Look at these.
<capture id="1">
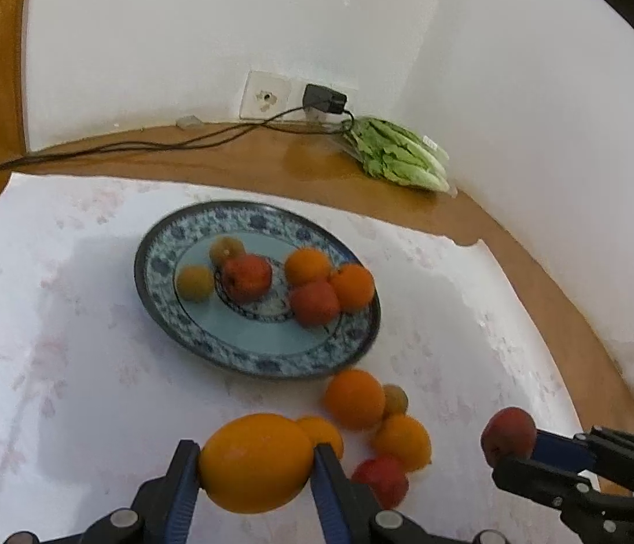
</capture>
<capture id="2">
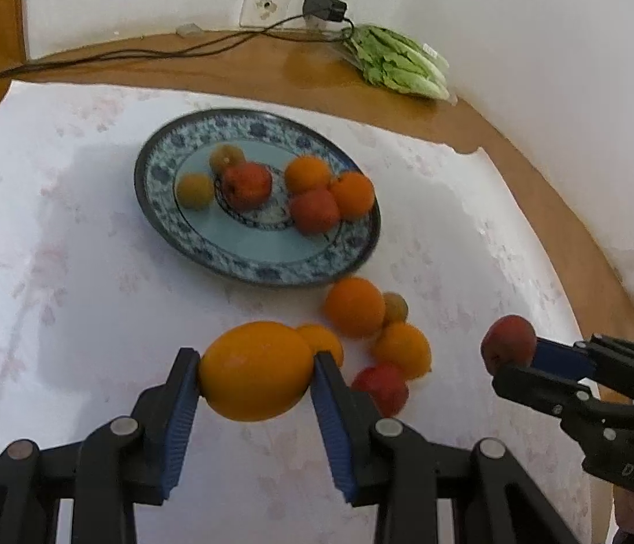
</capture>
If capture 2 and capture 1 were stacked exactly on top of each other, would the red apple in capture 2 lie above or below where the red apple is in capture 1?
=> Above.
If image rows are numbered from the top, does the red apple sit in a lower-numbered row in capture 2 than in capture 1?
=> Yes.
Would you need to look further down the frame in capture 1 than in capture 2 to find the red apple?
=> Yes.
